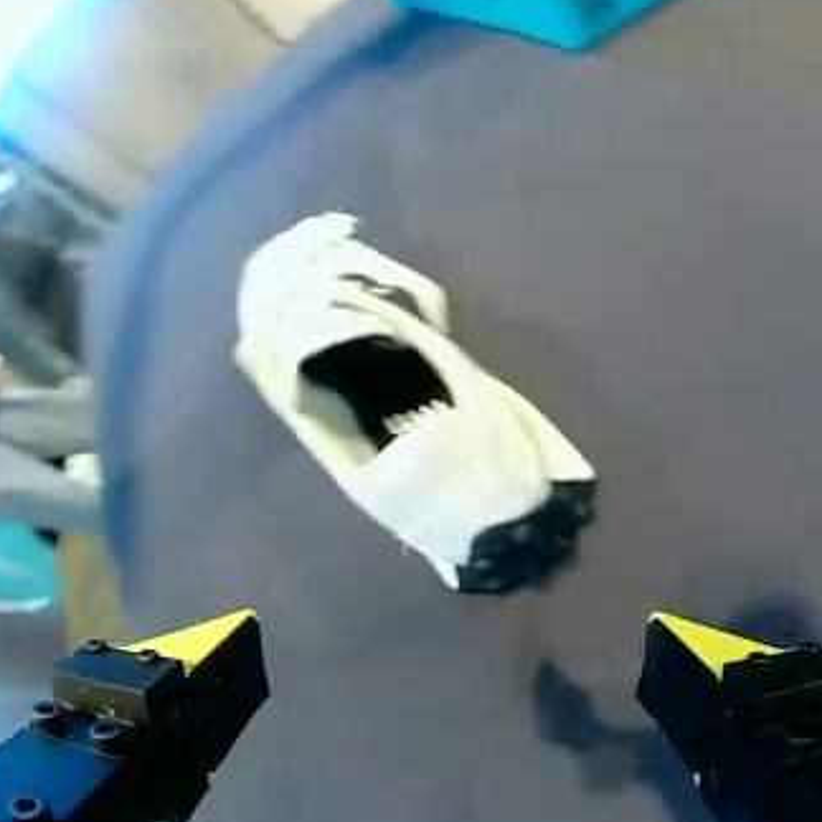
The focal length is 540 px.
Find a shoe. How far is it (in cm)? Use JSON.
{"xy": [427, 440], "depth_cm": 17.1}
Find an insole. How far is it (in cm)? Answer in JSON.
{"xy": [381, 376], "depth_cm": 28.3}
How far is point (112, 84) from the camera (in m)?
1.290
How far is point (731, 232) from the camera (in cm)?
26.2
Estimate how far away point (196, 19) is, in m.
1.247
